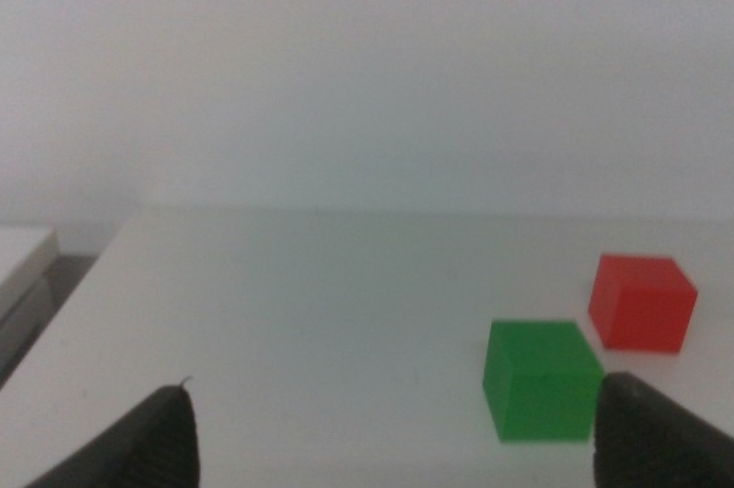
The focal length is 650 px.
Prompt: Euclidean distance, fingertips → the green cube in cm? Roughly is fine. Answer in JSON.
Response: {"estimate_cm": 24}

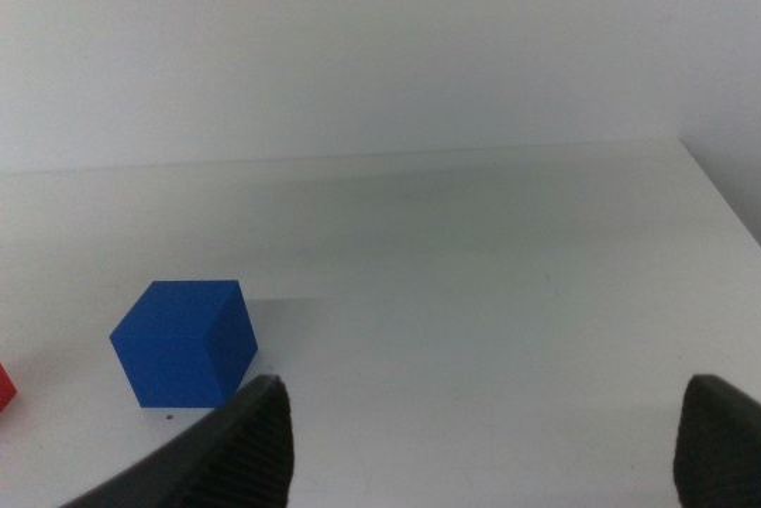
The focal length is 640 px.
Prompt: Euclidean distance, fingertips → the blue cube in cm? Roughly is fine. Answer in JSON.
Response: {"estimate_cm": 24}

